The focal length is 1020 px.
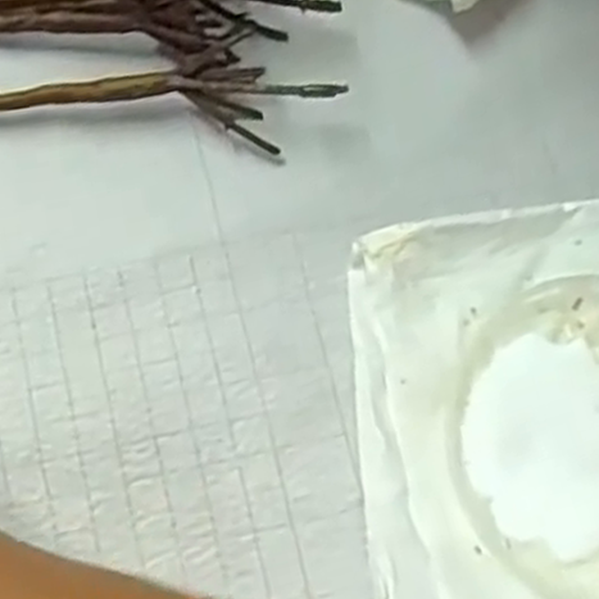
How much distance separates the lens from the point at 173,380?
0.27 meters

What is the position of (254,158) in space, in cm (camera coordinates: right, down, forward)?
(-1.3, -4.1, 29.6)

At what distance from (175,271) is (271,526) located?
0.07 meters

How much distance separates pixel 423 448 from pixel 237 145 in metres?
0.10

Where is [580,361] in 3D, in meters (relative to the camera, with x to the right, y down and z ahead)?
(0.077, 0.017, 0.286)

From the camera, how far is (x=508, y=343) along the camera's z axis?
283mm

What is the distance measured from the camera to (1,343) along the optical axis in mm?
273

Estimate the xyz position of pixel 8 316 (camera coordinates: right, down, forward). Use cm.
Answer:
(-8.0, 0.5, 27.6)

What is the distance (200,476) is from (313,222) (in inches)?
3.10

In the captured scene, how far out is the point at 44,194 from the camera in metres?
0.29

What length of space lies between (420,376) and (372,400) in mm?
14

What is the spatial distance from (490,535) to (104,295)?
0.12 m

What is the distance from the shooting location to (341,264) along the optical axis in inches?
11.29

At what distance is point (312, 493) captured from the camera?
0.27 metres

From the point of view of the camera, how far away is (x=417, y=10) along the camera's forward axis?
0.32m

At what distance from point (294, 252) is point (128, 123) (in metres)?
0.06

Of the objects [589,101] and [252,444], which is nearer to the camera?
[252,444]

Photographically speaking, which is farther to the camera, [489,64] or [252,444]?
[489,64]

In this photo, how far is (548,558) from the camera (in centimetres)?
26.4

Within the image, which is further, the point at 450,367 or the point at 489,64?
the point at 489,64

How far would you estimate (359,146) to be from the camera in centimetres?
30.1
